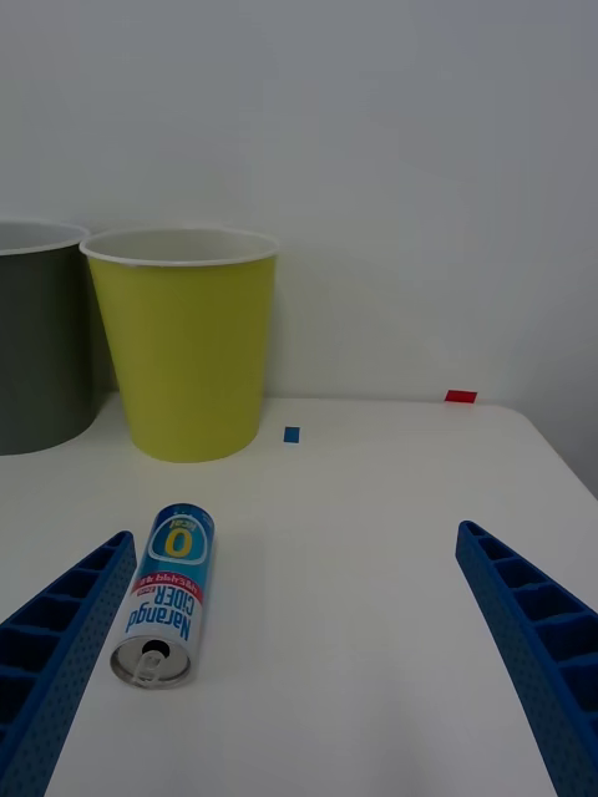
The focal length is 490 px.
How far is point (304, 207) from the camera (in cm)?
59.1
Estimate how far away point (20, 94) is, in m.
0.527
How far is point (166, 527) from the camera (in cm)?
38.7
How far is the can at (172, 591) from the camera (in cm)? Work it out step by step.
Actual size: about 13.5 cm
Endpoints: (146, 688), (195, 507)
Size in pixels = sqrt((195 - 146)^2 + (688 - 507)^2) = 188 px
Distance = focal length * actual size / size in pixels = 490 * 13.5 / 188 = 35.2 cm
